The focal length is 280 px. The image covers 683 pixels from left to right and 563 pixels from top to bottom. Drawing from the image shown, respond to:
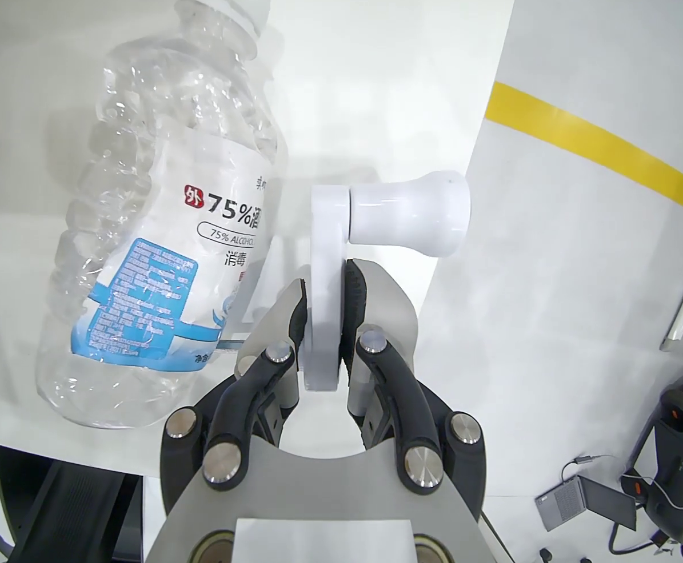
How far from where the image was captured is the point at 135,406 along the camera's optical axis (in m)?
0.10

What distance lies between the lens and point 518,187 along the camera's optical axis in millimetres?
806

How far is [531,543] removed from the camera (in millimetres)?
1155

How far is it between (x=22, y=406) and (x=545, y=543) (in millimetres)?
1906

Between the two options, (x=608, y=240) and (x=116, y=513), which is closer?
(x=116, y=513)

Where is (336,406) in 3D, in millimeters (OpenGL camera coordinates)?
(-6, -80, -172)

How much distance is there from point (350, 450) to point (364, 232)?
0.499 feet

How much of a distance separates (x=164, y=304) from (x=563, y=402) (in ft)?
4.38

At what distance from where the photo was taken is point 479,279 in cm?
84.4

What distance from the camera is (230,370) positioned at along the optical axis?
0.511 ft

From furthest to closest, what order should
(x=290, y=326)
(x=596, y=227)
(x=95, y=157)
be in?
(x=596, y=227) → (x=95, y=157) → (x=290, y=326)

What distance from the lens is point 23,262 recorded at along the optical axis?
0.13 meters

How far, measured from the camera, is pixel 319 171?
0.454ft

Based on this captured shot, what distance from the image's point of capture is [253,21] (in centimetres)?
11.9

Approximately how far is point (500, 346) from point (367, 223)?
971 millimetres

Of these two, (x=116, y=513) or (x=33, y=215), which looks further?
(x=116, y=513)

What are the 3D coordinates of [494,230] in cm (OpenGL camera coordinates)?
(44.9, 14.9, -82.2)
